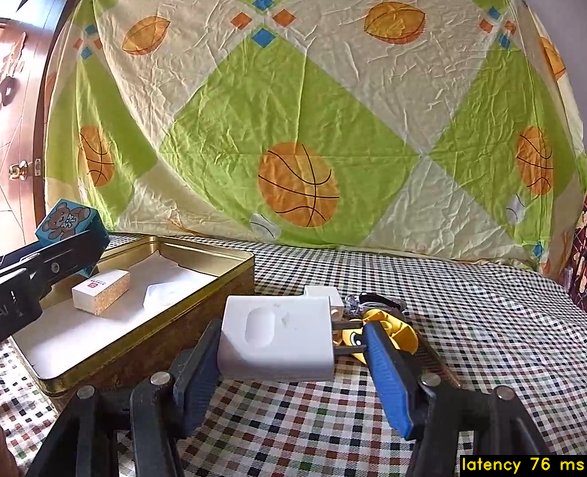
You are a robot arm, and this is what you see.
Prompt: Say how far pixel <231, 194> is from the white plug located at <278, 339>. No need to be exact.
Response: 18 in

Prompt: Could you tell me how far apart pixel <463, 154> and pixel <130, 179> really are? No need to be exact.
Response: 28 in

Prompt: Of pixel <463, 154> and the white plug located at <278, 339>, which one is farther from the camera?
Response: pixel <463, 154>

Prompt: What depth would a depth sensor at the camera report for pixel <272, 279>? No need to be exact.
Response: 16 in

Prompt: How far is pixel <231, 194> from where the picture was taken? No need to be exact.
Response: 21 in

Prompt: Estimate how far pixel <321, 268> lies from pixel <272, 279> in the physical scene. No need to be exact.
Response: 4 in

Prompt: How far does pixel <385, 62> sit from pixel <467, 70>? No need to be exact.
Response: 7 in

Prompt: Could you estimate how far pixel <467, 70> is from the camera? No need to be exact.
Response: 16 in

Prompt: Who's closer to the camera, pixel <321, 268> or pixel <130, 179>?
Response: pixel <321, 268>

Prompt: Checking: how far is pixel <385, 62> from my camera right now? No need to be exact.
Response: 17 in

